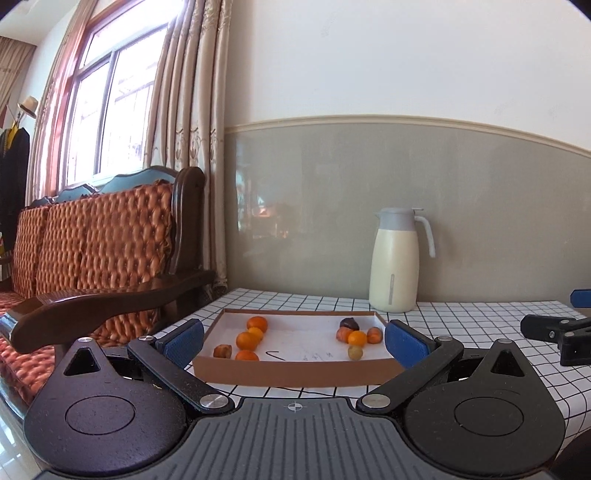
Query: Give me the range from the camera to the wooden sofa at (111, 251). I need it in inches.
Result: approx. 32.4 in
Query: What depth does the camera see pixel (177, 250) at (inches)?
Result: approx. 30.9 in
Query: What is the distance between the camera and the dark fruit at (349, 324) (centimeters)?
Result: approx. 54.3 cm
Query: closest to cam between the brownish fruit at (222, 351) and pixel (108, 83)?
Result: the brownish fruit at (222, 351)
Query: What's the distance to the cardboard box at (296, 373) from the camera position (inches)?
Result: approx. 14.7 in
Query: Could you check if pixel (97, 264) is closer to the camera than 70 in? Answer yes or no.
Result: yes
